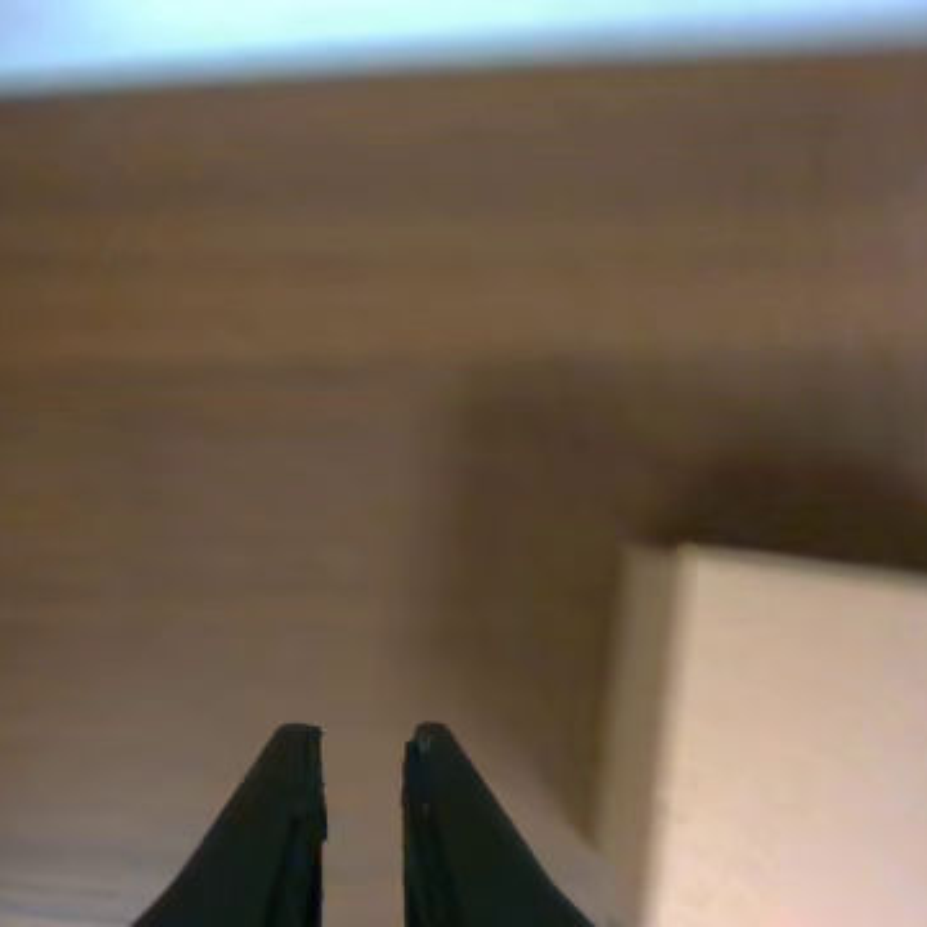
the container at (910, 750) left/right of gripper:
right
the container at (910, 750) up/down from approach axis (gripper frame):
11cm down
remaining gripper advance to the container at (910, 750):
12cm
